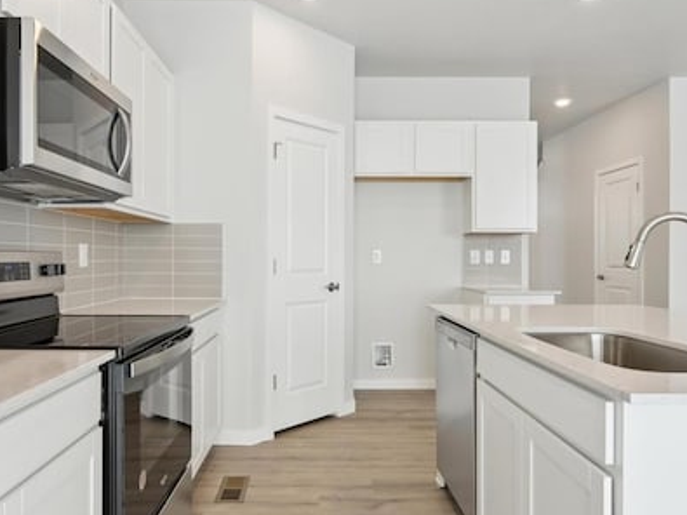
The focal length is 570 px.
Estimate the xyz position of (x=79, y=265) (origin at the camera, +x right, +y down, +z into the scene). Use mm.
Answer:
(-1288, 38, 2697)

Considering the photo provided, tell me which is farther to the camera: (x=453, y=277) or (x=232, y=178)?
(x=453, y=277)

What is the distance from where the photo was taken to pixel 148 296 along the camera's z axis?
10.9 feet

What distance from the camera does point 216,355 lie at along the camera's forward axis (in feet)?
10.2

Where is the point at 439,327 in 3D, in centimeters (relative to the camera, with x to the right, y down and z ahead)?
(44, 32, 264)

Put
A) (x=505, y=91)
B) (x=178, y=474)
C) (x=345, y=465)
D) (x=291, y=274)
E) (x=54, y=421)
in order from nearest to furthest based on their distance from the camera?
(x=54, y=421), (x=178, y=474), (x=345, y=465), (x=291, y=274), (x=505, y=91)

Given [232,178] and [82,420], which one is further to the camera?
[232,178]

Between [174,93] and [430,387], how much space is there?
3102 mm

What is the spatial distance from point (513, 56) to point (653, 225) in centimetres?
309

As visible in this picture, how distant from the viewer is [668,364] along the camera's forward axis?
5.82 feet

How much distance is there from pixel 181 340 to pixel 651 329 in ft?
5.47

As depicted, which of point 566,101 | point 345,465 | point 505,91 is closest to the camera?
point 345,465

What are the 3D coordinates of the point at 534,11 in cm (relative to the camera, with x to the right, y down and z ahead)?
(119, -154, 364)

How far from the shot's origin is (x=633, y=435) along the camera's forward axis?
112 cm

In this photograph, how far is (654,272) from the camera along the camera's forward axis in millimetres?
5206

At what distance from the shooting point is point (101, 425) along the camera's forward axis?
1442 mm

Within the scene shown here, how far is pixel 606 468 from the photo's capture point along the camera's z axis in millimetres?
1171

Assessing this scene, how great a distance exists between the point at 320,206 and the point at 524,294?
1618 millimetres

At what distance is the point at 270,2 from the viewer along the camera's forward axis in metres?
3.43

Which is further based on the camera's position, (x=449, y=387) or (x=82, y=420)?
(x=449, y=387)

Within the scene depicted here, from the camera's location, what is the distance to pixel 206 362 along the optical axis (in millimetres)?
2822

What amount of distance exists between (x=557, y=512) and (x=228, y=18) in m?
3.11

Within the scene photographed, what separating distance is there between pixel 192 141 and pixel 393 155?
174cm
